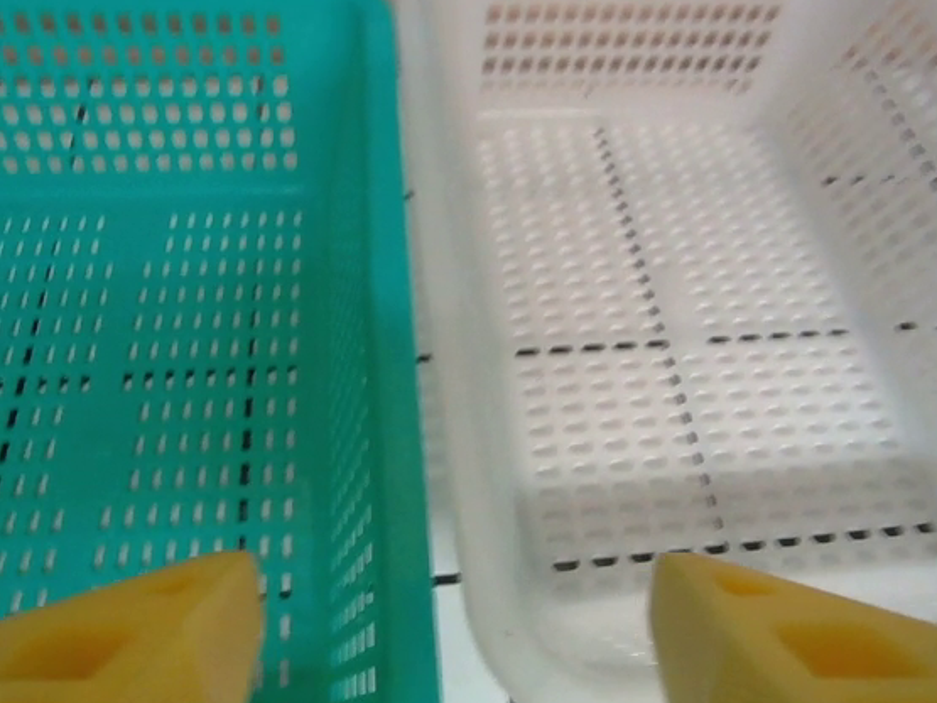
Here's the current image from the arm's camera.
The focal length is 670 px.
1. Is the tool tip left of the mint green basket located at (162, 354)? Write 1 for yes and 0 for no.
0
2. Does the white basket located at (698, 151) appear on the left or right relative to the tool tip?
right
